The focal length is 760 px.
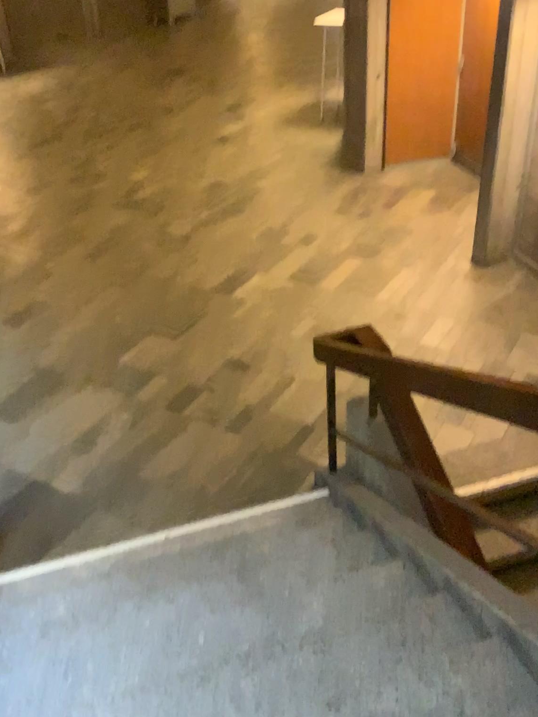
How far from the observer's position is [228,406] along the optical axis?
16.3 feet

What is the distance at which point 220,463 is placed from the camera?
450 centimetres

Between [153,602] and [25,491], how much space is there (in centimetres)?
159

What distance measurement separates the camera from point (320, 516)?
150 inches

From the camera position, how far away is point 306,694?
2313 millimetres

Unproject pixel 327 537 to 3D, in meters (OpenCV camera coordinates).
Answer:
(0.27, 0.84, 3.51)

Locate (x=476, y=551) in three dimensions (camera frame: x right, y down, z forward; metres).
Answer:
(0.91, 0.85, 3.32)

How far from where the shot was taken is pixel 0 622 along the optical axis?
3171 mm

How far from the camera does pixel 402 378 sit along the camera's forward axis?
274 centimetres

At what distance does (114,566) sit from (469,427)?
7.85 feet

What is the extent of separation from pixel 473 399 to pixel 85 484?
9.02 feet

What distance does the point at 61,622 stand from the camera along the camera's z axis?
10.1ft

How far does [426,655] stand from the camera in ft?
7.90

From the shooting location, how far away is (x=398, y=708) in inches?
85.3

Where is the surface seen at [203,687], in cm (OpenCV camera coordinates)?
(-21, 108, 244)

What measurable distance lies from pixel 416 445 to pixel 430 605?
28.7 inches
